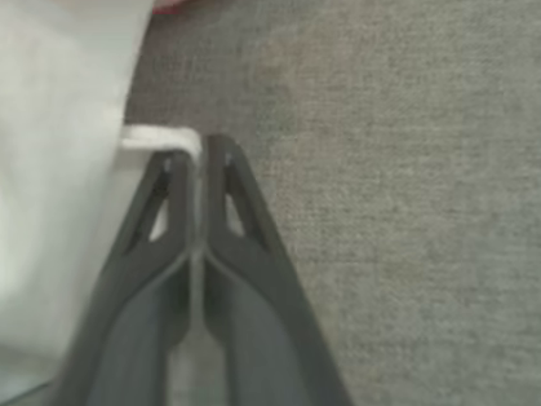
lens-to-spot at pixel (340, 128) distance (centimetres): 13.8
how much farther the spot at pixel (420, 66) is than the spot at pixel (32, 48) (centimetres): 5.4
camera range to the spot at pixel (116, 78) (centimetres): 9.7
measured depth of the spot at pixel (400, 102) (centimetres): 14.0
sensor-to-spot at pixel (48, 79) distance (centimetres): 9.2
distance camera to the spot at pixel (298, 51) (centimetres): 15.1
true distance the spot at pixel (48, 79) to the spot at pixel (340, 128) (centimetres): 6.7
